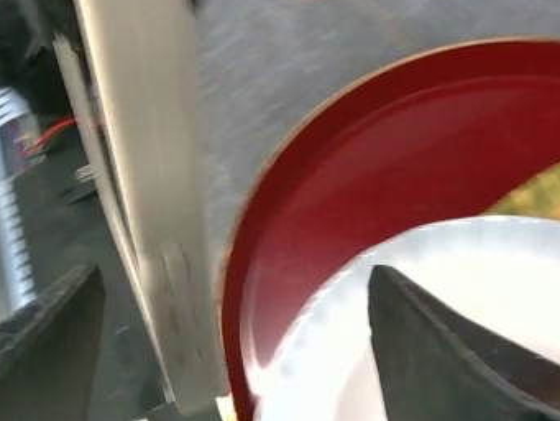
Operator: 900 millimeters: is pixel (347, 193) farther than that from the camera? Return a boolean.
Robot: false
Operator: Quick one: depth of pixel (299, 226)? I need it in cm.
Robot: Maybe 38.8 centimeters.
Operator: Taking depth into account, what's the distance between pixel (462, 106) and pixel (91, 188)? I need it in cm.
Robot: About 25.3 centimeters apart.
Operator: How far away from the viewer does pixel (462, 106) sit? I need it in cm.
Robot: Roughly 38.6 centimeters.
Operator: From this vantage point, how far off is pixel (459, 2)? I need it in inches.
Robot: 16.6 inches.
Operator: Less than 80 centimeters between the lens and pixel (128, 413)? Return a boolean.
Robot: true
